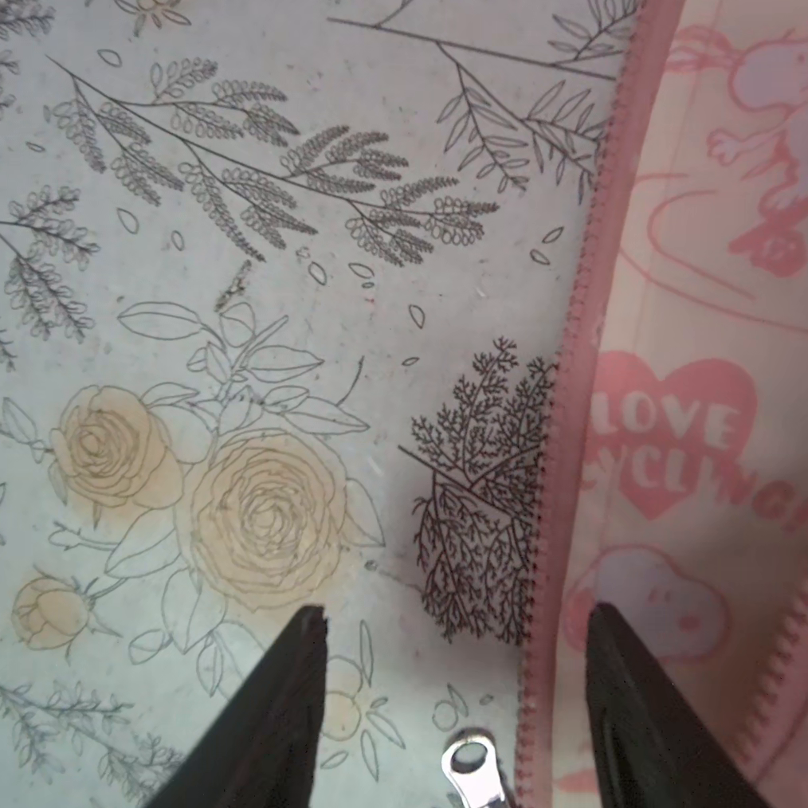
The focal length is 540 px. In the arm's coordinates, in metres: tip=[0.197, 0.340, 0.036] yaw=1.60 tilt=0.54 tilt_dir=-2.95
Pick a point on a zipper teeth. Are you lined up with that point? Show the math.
Zipper teeth: pixel (579, 331)
Spot straight below the gripper: (461, 582)
Error right in the image ≈ 0.027 m
Error up in the image ≈ 0.052 m
Image right, in the arm's axes = (cos(yaw), sin(yaw)) = (cos(1.60), sin(1.60)) = (-0.029, 1.000)
Image up, in the arm's axes = (-sin(yaw), cos(yaw)) = (-1.000, -0.029)
Move = error right * image right + error up * image up = 0.027 * (-0.029, 1.000) + 0.052 * (-1.000, -0.029) = (-0.053, 0.025) m
Goal = tip + move = (0.197, 0.340) + (-0.053, 0.025) = (0.144, 0.365) m
Length of the move = sqrt((-0.053)^2 + 0.025^2) = 0.059 m
Lined up (within 0.02 m)? 0.059 >= 0.02, so no
